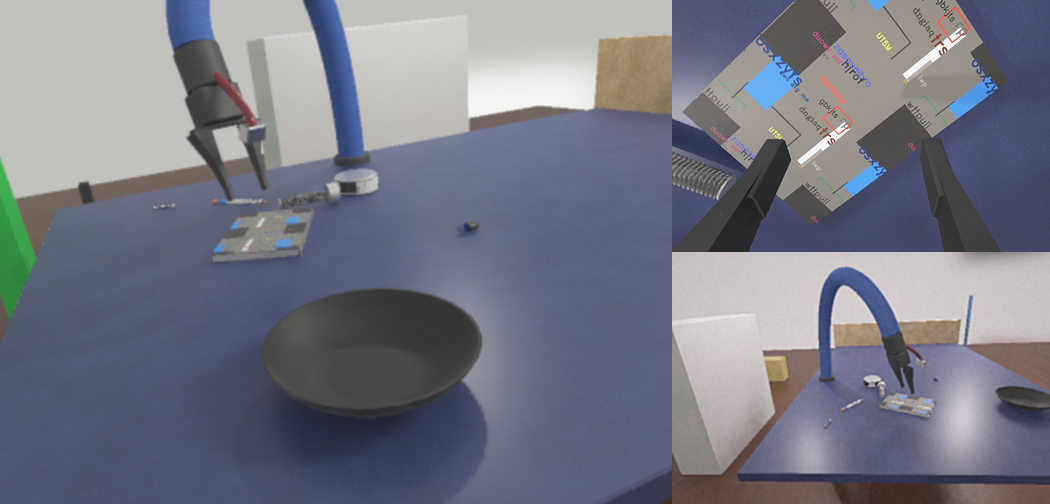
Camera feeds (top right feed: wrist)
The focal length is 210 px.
The distance from the camera to the bolt is 14.9 cm.
To be in line with the bolt, the fingertips should slide 13.0 cm to the left.
